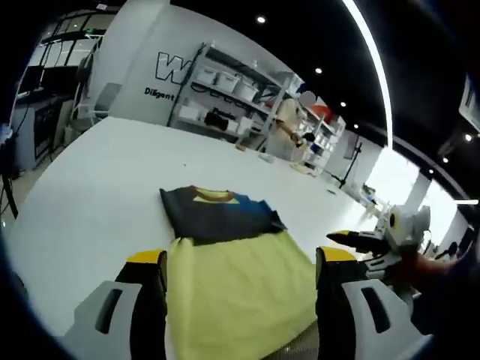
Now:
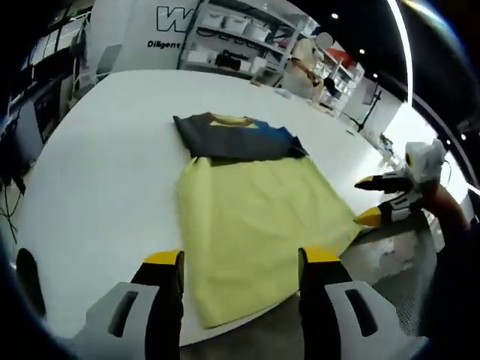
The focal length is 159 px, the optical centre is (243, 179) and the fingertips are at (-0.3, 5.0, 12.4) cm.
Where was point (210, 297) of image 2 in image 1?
[193, 355]
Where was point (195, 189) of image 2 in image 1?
[178, 270]
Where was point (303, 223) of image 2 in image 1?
[278, 297]
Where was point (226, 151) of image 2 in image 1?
[207, 231]
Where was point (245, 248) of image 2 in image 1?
[224, 320]
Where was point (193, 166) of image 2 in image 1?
[177, 247]
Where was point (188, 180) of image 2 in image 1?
[172, 262]
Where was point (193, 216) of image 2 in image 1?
[176, 293]
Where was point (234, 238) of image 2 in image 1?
[213, 311]
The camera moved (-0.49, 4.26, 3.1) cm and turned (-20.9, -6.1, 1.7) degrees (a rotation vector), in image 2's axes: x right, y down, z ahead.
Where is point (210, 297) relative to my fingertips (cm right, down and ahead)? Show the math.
Same point in image 1: (193, 355)
Lens distortion: too large to triangulate
Depth by eye ≈ 13.0 cm
Right of the camera ≈ -3.4 cm
Down from the camera ≈ 12.3 cm
Offset = (right, down, depth) - fingertips = (-3.4, 12.3, 13.0) - (-0.3, 5.0, 12.4) = (-3.1, 7.3, 0.6) cm
Is that point where the fingertips would close? no
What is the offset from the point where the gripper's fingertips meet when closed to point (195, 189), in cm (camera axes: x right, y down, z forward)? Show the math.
Same point in image 1: (178, 270)
Lens distortion: too large to triangulate
Depth by eye ≈ 20.3 cm
Right of the camera ≈ -6.3 cm
Down from the camera ≈ 1.3 cm
Offset = (right, down, depth) - fingertips = (-6.3, 1.3, 20.3) - (-0.3, 5.0, 12.4) = (-6.0, -3.7, 7.9) cm
Is that point where the fingertips would close? no
